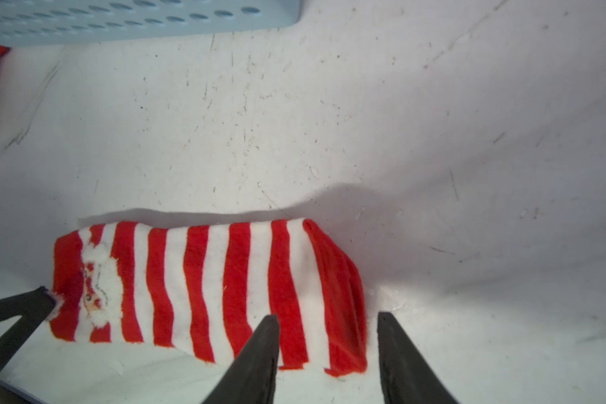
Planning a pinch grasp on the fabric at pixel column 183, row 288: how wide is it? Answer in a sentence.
My estimate is 82 millimeters.
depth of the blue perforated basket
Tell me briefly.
Estimated at 123 millimeters.
